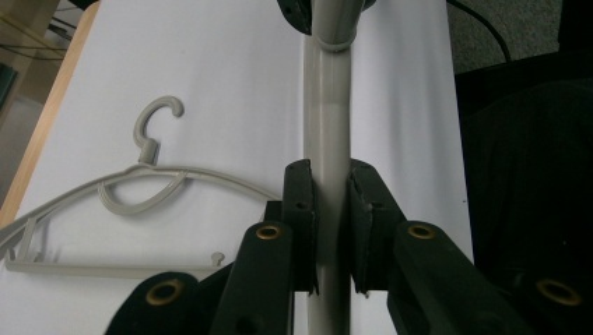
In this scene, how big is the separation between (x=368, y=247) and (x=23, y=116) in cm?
238.6

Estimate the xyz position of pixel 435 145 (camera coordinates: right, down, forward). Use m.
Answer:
(0.092, -0.014, 0.201)

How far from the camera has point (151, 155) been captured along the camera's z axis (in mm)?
305

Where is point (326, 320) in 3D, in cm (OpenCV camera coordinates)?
(0.9, 4.6, 9.1)

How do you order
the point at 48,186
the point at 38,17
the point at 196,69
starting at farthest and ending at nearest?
the point at 38,17
the point at 48,186
the point at 196,69

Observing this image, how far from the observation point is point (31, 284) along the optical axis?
1.052ft

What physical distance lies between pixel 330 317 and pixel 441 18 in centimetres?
23.4

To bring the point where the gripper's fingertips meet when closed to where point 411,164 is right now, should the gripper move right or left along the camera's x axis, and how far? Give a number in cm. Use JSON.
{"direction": "right", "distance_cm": 6.7}

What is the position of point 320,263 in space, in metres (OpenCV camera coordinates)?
(0.007, 0.029, 0.091)

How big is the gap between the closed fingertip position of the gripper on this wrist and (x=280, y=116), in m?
0.159

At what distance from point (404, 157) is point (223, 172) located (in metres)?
0.151

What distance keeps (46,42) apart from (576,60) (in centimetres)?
176.2

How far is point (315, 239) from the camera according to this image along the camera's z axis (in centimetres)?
8.4

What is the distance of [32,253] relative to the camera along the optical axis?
0.336 metres

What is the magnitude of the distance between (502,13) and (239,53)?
861 mm

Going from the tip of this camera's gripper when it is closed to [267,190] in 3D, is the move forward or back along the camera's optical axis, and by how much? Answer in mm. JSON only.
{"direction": "forward", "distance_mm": 124}

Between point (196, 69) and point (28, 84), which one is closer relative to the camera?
point (196, 69)

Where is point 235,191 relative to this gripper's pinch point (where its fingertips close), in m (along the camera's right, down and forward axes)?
(-0.061, 0.013, 0.141)

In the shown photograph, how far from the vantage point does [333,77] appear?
0.310 feet

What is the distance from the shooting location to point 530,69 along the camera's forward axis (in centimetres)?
32.1

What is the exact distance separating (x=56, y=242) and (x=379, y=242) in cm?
38.2

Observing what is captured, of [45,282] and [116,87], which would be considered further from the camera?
[116,87]

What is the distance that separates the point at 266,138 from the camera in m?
0.259

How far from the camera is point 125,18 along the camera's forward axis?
17.27 inches

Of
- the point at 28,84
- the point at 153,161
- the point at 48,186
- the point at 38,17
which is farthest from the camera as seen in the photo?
the point at 28,84

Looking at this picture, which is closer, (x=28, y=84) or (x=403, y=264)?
(x=403, y=264)

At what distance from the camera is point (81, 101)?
0.408 metres
